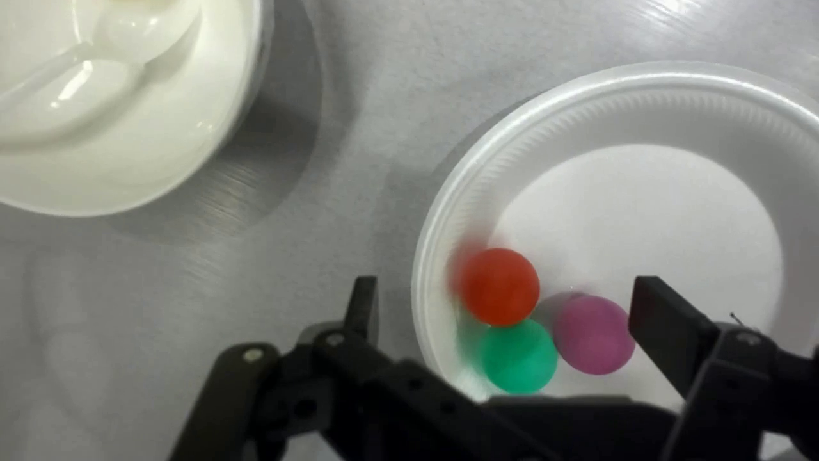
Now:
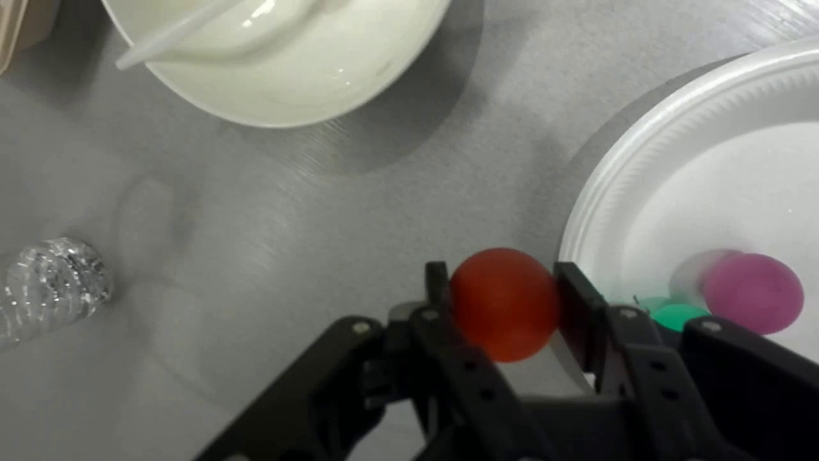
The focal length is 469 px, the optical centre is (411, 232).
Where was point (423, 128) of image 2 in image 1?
[282, 186]
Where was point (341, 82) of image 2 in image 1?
[177, 154]
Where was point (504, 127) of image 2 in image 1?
[361, 176]
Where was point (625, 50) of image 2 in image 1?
[461, 92]
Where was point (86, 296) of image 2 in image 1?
out of view
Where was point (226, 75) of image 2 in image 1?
[45, 161]
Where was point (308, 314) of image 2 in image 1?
[196, 391]
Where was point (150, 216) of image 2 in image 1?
[2, 312]
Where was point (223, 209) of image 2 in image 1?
[84, 293]
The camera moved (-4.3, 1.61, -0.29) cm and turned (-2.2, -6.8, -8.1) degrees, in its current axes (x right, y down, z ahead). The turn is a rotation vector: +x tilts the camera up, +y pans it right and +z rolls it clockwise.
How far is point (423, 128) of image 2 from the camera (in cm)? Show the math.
Match in image 1: (282, 186)
Lens distortion: small
Corrected for the turn = (282, 186) rotated by (2.2, 6.8, 8.1) degrees = (348, 156)
Parallax in x = 348 - 423 = -75 px
Pixels from centre = 348 - 411 = -63 px
Depth = (focal length * move right - pixels from centre * move ahead) / parallax = (469 * (-4.3) - (-63) * (-0.29)) / (-75) = (-2016.7 - 18.27) / (-75) = -2034.97 / (-75) = 27.1 cm
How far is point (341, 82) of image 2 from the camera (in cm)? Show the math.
Match in image 1: (177, 154)
Lens distortion: small
Corrected for the turn = (177, 154) rotated by (2.2, 6.8, 8.1) degrees = (255, 112)
Parallax in x = 255 - 341 = -86 px
Pixels from centre = 255 - 411 = -156 px
Depth = (focal length * move right - pixels from centre * move ahead) / parallax = (469 * (-4.3) - (-156) * (-0.29)) / (-86) = (-2016.7 - 45.24) / (-86) = -2061.94 / (-86) = 24.0 cm
